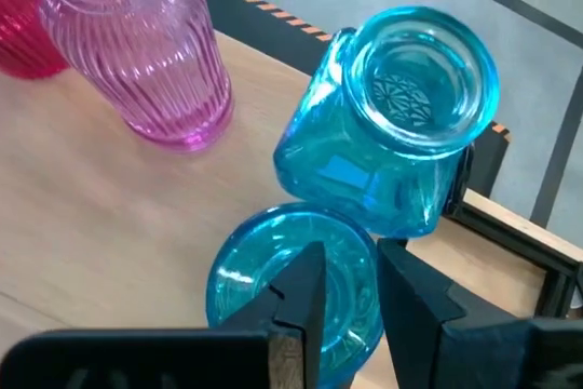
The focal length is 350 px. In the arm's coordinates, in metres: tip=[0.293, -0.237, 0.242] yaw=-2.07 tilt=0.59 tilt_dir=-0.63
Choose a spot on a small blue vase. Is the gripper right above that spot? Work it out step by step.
Small blue vase: at (273, 236)
Going straight down, the gripper lands at: (341, 256)
Gap right in the image ≈ -0.025 m
Gap up in the image ≈ 0.008 m
Image right, in the arm's axes = (cos(yaw), sin(yaw)) = (cos(-2.07), sin(-2.07)) = (-0.479, -0.878)
Image up, in the arm's axes = (-sin(yaw), cos(yaw)) = (0.878, -0.479)
Move = gap right × image right + gap up × image up = -0.025 × (-0.479, -0.878) + 0.008 × (0.878, -0.479) = (0.019, 0.018) m
Target = tip + move = (0.293, -0.237) + (0.019, 0.018) = (0.312, -0.219) m
Distance to move = √(0.019² + 0.018²) = 0.026 m
Lined up (within 0.02 m)? 0.026 ≥ 0.02, so no
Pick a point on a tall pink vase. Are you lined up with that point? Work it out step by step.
Tall pink vase: at (136, 43)
Going straight down, the gripper lands at: (341, 256)
Gap right in the image ≈ -0.077 m
Gap up in the image ≈ 0.077 m
Image right, in the arm's axes = (cos(yaw), sin(yaw)) = (cos(-2.07), sin(-2.07)) = (-0.479, -0.878)
Image up, in the arm's axes = (-sin(yaw), cos(yaw)) = (0.878, -0.479)
Move = gap right × image right + gap up × image up = -0.077 × (-0.479, -0.878) + 0.077 × (0.878, -0.479) = (0.104, 0.031) m
Target = tip + move = (0.293, -0.237) + (0.104, 0.031) = (0.397, -0.206) m
Distance to move = √(0.104² + 0.031²) = 0.109 m
Lined up (within 0.02 m)? 0.109 ≥ 0.02, so no
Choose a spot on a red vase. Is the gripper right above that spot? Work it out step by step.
Red vase: at (7, 38)
Going straight down, the gripper lands at: (341, 256)
Gap right in the image ≈ -0.167 m
Gap up in the image ≈ 0.112 m
Image right, in the arm's axes = (cos(yaw), sin(yaw)) = (cos(-2.07), sin(-2.07)) = (-0.479, -0.878)
Image up, in the arm's axes = (-sin(yaw), cos(yaw)) = (0.878, -0.479)
Move = gap right × image right + gap up × image up = -0.167 × (-0.479, -0.878) + 0.112 × (0.878, -0.479) = (0.178, 0.093) m
Target = tip + move = (0.293, -0.237) + (0.178, 0.093) = (0.471, -0.144) m
Distance to move = √(0.178² + 0.093²) = 0.201 m
Lined up (within 0.02 m)? 0.201 ≥ 0.02, so no
